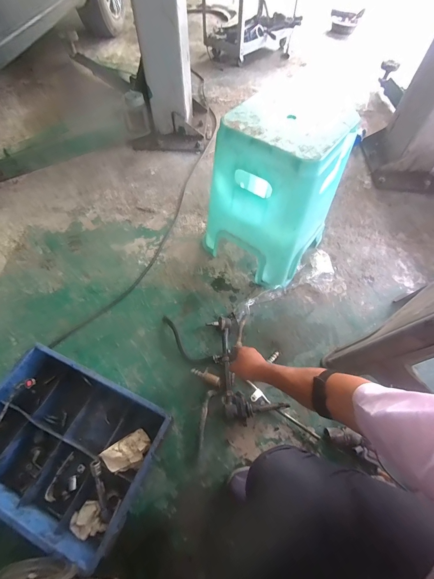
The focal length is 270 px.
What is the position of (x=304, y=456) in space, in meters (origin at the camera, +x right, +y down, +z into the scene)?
(0.113, 0.215, 0.345)

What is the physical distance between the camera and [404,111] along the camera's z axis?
3.717ft

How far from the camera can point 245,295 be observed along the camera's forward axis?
3.098ft

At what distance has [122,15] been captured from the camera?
1.958 metres

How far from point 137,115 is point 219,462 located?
143.0cm

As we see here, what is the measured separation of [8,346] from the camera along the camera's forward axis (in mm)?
820

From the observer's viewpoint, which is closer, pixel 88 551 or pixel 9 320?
pixel 88 551

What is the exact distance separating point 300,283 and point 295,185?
39.2 cm

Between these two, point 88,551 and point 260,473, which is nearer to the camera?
point 260,473

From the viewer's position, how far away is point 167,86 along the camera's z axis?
3.864ft

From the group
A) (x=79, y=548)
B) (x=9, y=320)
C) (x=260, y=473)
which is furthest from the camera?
(x=9, y=320)

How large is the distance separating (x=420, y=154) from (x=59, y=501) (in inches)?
68.48

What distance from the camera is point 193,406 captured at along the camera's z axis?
75.5cm

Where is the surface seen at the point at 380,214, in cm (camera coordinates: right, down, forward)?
(69.9, -31.9, 114.3)

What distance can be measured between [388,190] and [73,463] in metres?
1.548

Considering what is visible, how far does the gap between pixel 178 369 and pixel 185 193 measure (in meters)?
0.778

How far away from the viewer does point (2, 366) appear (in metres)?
0.788

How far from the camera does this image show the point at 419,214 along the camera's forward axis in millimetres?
1147

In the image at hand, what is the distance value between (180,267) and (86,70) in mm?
1553

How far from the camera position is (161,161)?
1291 mm

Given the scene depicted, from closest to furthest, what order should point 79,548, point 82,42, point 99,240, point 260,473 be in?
point 260,473, point 79,548, point 99,240, point 82,42

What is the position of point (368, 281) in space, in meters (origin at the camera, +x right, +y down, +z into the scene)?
(0.552, -0.028, 0.975)

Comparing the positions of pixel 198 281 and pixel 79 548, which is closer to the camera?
pixel 79 548
